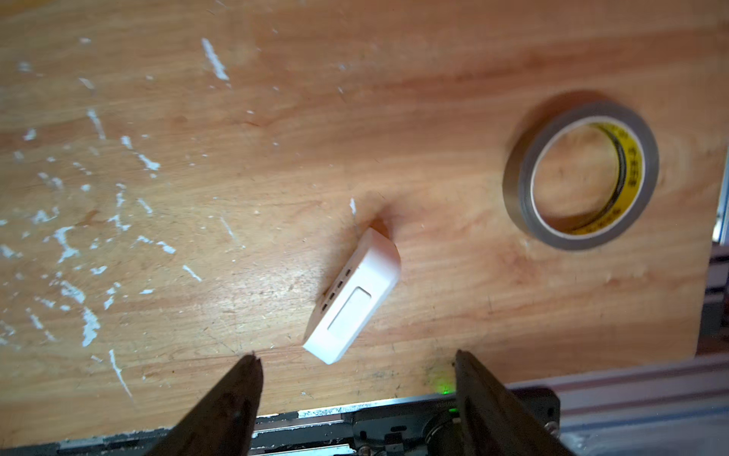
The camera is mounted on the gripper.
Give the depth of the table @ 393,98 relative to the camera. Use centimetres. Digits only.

19

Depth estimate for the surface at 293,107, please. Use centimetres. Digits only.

19

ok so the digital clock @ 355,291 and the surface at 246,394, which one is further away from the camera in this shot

digital clock @ 355,291

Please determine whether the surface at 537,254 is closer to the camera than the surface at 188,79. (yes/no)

no

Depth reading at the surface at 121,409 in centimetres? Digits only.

25

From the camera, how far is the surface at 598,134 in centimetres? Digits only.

19

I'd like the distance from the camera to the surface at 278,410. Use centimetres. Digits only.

25

